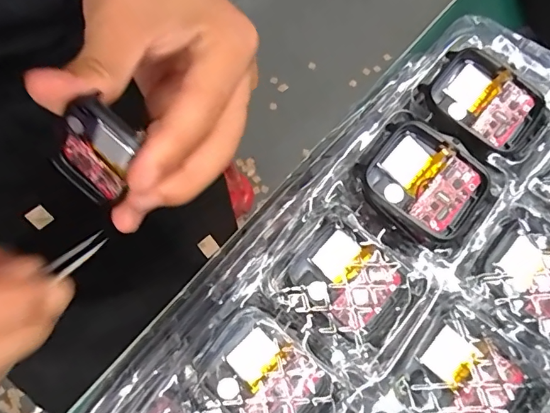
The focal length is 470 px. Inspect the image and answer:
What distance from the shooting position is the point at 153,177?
0.569 ft

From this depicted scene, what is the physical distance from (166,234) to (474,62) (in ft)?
0.91

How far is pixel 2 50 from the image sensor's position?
32.3 centimetres

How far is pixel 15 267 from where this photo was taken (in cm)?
18.1

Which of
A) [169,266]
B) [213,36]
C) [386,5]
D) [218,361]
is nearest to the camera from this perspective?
[218,361]

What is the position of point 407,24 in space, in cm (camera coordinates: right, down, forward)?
(33.1, -45.5, 115.8)

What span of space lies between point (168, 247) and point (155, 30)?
22.2cm

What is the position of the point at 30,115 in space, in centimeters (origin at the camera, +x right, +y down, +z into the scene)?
(-18.8, -6.9, 35.8)

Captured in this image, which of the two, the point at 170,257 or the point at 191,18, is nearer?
the point at 191,18

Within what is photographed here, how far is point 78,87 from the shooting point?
175 millimetres

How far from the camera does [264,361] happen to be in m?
0.18

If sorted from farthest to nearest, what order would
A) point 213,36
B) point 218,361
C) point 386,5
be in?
point 386,5 > point 213,36 > point 218,361

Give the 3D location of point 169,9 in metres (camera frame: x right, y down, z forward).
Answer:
(-0.046, -0.085, 0.202)

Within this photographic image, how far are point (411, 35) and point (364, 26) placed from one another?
4.67 inches

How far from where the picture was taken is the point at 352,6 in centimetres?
114.4

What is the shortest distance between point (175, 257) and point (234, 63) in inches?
9.03

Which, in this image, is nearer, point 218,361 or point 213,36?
point 218,361

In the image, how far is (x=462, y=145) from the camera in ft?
0.60

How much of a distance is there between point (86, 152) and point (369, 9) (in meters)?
1.12

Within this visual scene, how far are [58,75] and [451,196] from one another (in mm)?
155

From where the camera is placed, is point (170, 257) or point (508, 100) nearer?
point (508, 100)

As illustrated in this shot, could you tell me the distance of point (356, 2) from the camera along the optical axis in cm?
115.0

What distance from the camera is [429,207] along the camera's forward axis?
0.18 metres
